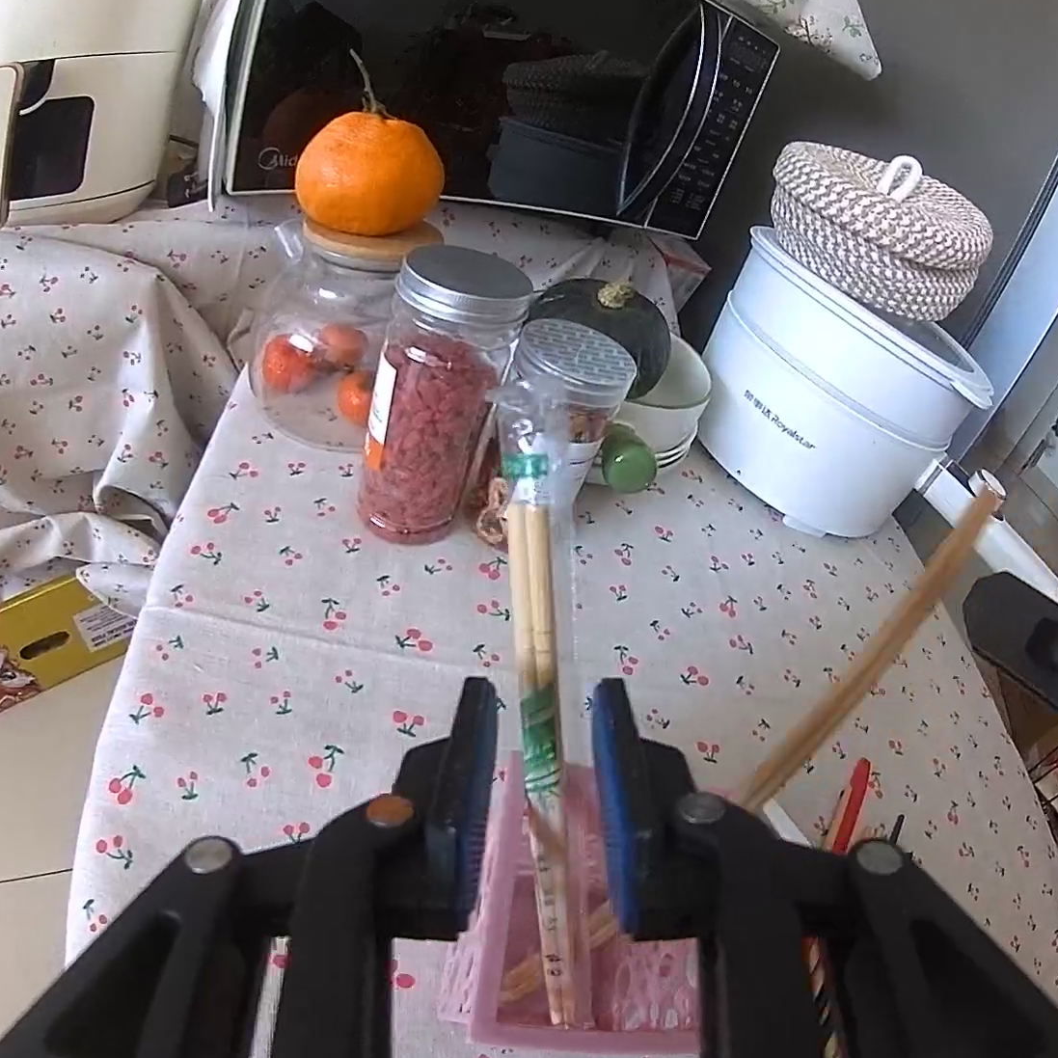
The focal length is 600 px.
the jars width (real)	2.1 inches
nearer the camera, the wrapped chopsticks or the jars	the wrapped chopsticks
